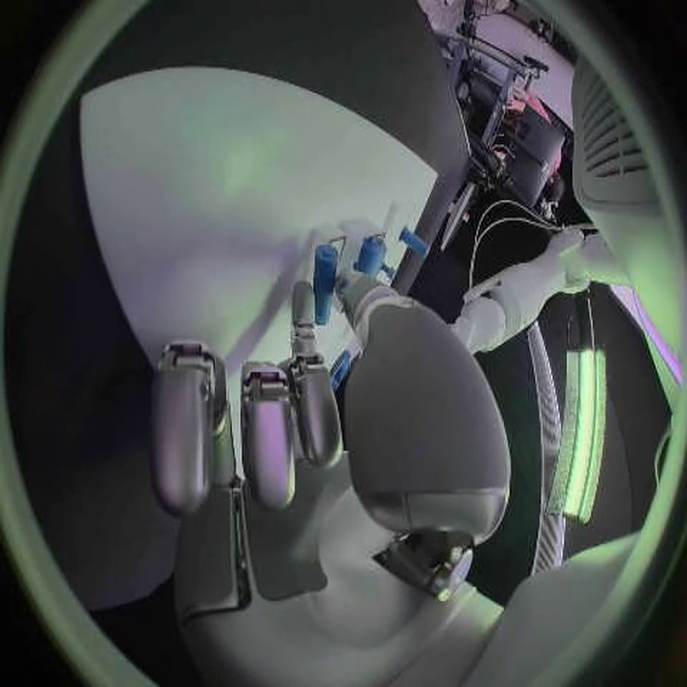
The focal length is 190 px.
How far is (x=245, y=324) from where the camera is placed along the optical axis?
119 millimetres

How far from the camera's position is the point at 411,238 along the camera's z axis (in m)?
0.240

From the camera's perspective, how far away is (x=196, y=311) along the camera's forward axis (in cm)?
8.2

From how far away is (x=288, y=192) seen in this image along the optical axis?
0.090 metres

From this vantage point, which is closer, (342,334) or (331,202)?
(331,202)

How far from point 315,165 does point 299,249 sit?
45 millimetres

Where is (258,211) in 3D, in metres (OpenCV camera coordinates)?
(-0.040, -0.052, 0.083)

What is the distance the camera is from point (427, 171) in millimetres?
220

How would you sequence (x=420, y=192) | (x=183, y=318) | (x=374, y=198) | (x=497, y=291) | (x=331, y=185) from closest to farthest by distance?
1. (x=183, y=318)
2. (x=331, y=185)
3. (x=374, y=198)
4. (x=420, y=192)
5. (x=497, y=291)

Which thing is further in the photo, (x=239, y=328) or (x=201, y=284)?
(x=239, y=328)

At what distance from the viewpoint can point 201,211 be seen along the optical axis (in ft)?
0.197

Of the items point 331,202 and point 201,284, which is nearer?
point 201,284

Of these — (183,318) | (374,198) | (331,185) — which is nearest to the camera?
(183,318)

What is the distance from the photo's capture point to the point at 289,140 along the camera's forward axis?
0.072 m

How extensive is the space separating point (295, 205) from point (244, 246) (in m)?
0.036

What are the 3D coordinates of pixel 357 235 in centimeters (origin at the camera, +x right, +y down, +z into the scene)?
(1.4, -6.6, 14.0)

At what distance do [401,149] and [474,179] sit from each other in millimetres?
620

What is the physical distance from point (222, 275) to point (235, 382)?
7.9cm

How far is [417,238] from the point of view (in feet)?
0.781

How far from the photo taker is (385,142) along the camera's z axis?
0.406 ft

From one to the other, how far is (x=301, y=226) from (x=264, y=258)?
2.9cm

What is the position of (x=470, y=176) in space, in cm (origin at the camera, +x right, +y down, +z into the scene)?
(46.5, -47.0, 49.4)

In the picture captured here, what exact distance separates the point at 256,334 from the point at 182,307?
6.2 cm
